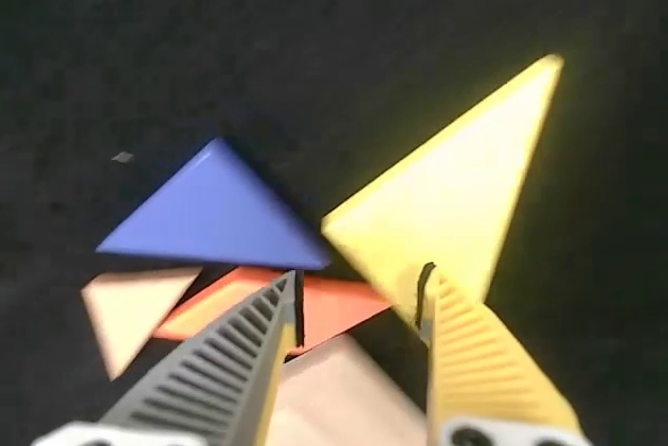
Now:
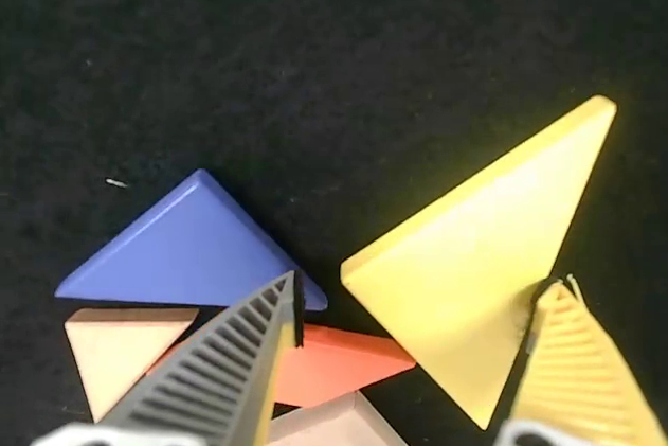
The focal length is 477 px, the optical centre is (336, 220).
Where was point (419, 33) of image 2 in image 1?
[378, 4]
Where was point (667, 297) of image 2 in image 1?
[625, 228]
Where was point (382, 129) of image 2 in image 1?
[354, 92]
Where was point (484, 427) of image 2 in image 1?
hidden
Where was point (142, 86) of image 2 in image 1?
[145, 69]
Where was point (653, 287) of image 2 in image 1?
[611, 220]
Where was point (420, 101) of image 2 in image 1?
[385, 64]
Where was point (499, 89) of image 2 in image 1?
[452, 49]
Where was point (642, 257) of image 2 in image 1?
[597, 193]
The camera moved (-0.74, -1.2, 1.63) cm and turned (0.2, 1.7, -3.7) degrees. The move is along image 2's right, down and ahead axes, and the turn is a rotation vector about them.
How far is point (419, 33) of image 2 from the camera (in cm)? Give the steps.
In image 1: (378, 4)
Lens distortion: small
With the camera's turn undone = (378, 4) rotated by (-0.2, -1.7, 3.7) degrees = (377, 9)
Disparity in x = 377 - 419 = -42 px
Pixels from centre = 377 - 336 = 41 px
Depth = (focal length · move right - pixels from centre · move ahead) / disparity = (477 · (-0.74) - 41 · 1.63) / (-42) = (-352.98 - 66.83) / (-42) = -419.81 / (-42) = 10.0 cm
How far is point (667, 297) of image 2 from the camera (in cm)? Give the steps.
In image 1: (625, 228)
Lens distortion: small
With the camera's turn undone = (625, 228) rotated by (-0.2, -1.7, 3.7) degrees = (605, 247)
Disparity in x = 605 - 667 = -62 px
Pixels from centre = 605 - 336 = 269 px
Depth = (focal length · move right - pixels from centre · move ahead) / disparity = (477 · (-0.74) - 269 · 1.63) / (-62) = (-352.98 - 438.47) / (-62) = -791.45 / (-62) = 12.8 cm
